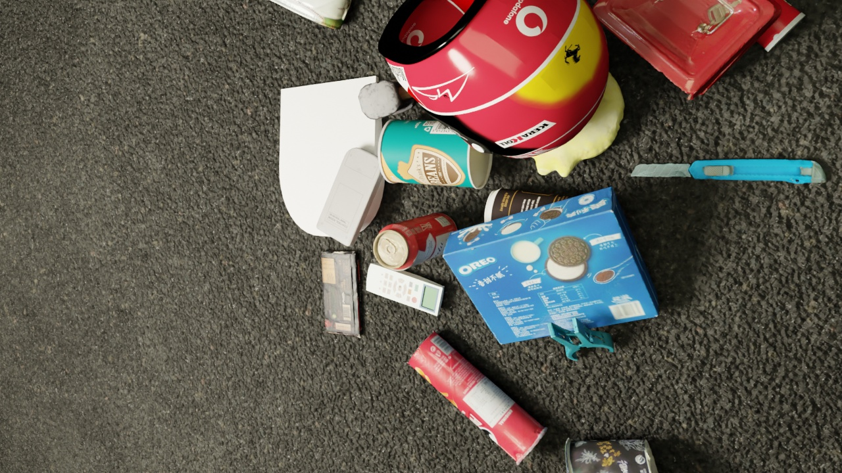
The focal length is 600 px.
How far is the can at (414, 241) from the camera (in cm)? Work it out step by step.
Edge pixels: (372, 251), (457, 229)
Actual span parallel to the image plane ≈ 12.9 cm
Span in pixels = √((457 − 372)² + (251 − 229)²) = 88 px
Depth = focal length × actual span / span in pixels = 600 × 12.9 / 88 = 88.0 cm
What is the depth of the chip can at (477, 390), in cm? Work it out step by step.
Edge pixels: (418, 347), (533, 448)
Actual span parallel to the image plane ≈ 24.2 cm
Span in pixels = √((533 − 418)² + (448 − 347)²) = 153 px
Depth = focal length × actual span / span in pixels = 600 × 24.2 / 153 = 94.9 cm
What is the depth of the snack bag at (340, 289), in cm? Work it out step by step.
Edge pixels: (338, 251), (342, 334)
Actual span parallel to the image plane ≈ 14.7 cm
Span in pixels = √((342 − 338)² + (334 − 251)²) = 83 px
Depth = focal length × actual span / span in pixels = 600 × 14.7 / 83 = 106.3 cm
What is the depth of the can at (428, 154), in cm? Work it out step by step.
Edge pixels: (377, 149), (492, 157)
Actual span parallel to the image plane ≈ 17.2 cm
Span in pixels = √((492 − 377)² + (157 − 149)²) = 115 px
Depth = focal length × actual span / span in pixels = 600 × 17.2 / 115 = 89.7 cm
